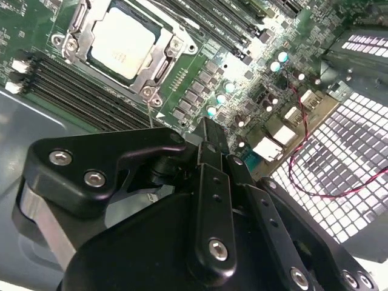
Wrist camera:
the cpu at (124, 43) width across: 44 mm
